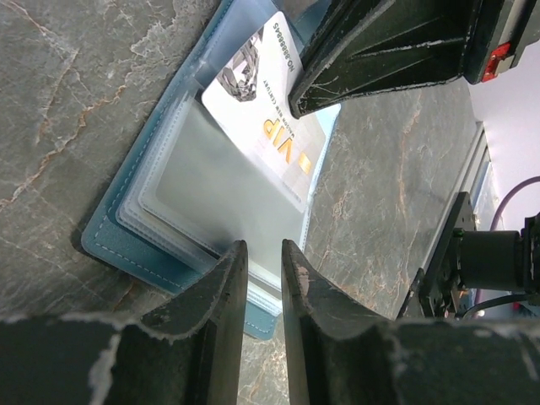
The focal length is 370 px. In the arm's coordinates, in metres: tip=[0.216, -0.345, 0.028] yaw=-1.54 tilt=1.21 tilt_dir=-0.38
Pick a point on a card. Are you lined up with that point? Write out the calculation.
Card: at (279, 141)
Where the gripper would land, going straight down: (224, 250)
Offset right in the image: about 0.024 m
Offset up in the image: about 0.053 m
Image right, in the arm's axes = (cos(yaw), sin(yaw)) = (cos(-1.54), sin(-1.54)) = (0.031, -1.000)
Image up, in the arm's axes = (-sin(yaw), cos(yaw)) = (1.000, 0.031)
Move = offset right * image right + offset up * image up = 0.024 * (0.031, -1.000) + 0.053 * (1.000, 0.031) = (0.054, -0.022) m
New position = tip + move = (0.216, -0.345) + (0.054, -0.022) = (0.270, -0.367) m
Distance to move = sqrt(0.054^2 + (-0.022)^2) = 0.058 m
Lined up (within 0.02 m)? 0.058 >= 0.02, so no
